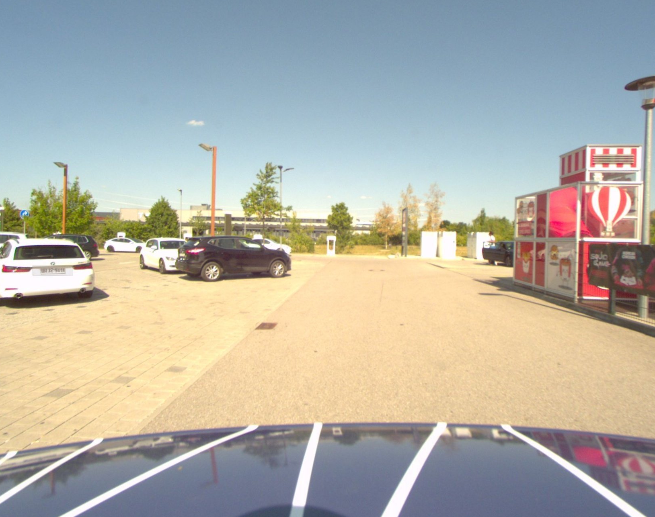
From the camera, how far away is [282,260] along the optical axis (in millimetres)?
14085

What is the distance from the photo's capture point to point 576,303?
7.74m

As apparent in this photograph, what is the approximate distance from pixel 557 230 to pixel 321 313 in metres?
6.05

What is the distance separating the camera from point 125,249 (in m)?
33.4

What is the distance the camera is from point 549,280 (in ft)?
29.0

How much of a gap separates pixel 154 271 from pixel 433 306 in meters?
12.8

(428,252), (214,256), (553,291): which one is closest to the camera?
(553,291)

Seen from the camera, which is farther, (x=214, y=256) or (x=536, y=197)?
(x=214, y=256)

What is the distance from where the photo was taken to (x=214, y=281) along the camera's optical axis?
12.3 m

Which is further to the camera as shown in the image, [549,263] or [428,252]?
[428,252]

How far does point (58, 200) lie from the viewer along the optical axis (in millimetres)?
24314

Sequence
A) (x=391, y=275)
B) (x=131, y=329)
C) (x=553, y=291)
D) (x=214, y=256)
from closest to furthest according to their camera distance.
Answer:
(x=131, y=329) < (x=553, y=291) < (x=214, y=256) < (x=391, y=275)

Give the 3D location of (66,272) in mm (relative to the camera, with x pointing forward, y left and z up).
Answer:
(7738, 5627, -302)

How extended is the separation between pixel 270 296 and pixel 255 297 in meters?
0.42

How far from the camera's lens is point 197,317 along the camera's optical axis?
25.0 ft

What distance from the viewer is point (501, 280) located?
1432 centimetres

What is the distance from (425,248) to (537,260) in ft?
78.1

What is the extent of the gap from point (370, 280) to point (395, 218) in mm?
40483

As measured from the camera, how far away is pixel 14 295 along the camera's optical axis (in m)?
7.13

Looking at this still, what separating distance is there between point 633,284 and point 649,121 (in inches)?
106

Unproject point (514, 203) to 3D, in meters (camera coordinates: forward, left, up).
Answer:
(10.55, -5.33, 1.59)

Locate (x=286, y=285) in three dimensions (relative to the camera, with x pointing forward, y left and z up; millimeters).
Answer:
(12949, 1472, -912)

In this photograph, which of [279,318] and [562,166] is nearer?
[279,318]
